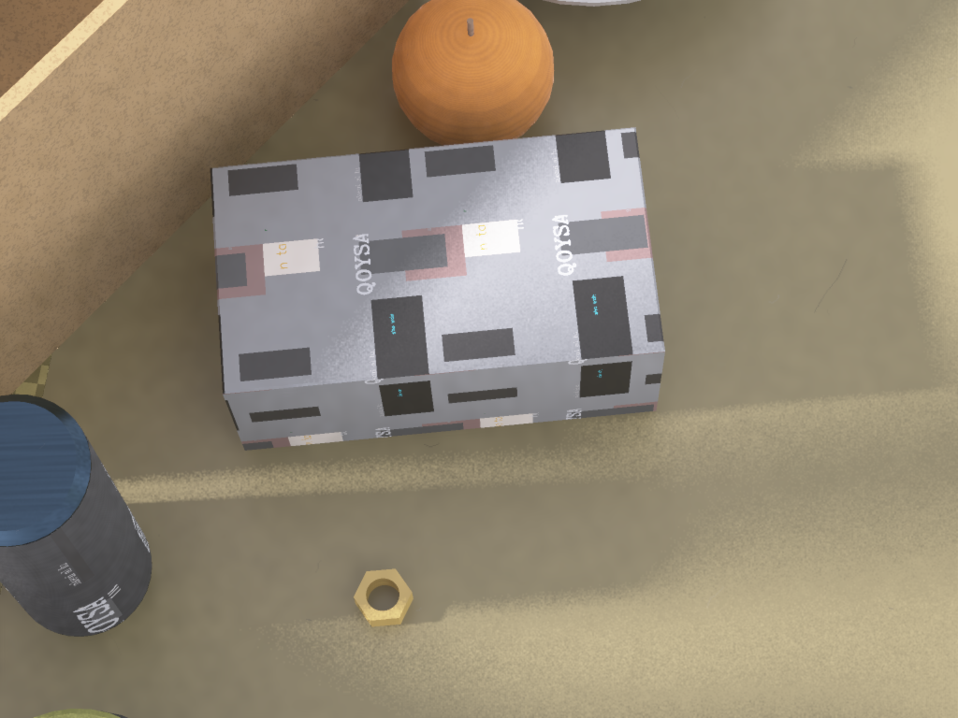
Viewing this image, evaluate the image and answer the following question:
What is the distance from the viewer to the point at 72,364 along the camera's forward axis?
0.897 meters

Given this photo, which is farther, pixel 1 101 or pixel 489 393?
pixel 489 393

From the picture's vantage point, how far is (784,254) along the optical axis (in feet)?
2.974

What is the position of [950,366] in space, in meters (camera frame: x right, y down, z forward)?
(0.186, 0.003, 0.888)

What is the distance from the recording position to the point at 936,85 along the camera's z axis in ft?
3.056

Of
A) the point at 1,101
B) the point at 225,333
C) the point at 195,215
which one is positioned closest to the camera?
the point at 1,101

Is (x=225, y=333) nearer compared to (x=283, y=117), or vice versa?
(x=225, y=333)

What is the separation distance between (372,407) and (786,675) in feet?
0.609

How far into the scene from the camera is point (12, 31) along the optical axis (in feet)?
3.108

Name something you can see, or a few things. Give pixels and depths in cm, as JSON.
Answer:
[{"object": "can", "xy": [65, 524], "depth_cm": 74.0}, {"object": "box", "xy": [436, 289], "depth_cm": 83.2}]

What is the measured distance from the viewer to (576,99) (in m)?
0.933

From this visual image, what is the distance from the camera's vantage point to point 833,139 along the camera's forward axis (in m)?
0.924

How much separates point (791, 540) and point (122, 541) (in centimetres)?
25.5

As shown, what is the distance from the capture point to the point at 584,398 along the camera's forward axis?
862 mm

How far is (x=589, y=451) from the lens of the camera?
87.9cm

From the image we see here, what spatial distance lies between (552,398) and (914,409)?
14.5 cm

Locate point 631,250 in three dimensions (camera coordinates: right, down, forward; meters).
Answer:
(0.057, -0.041, 0.835)
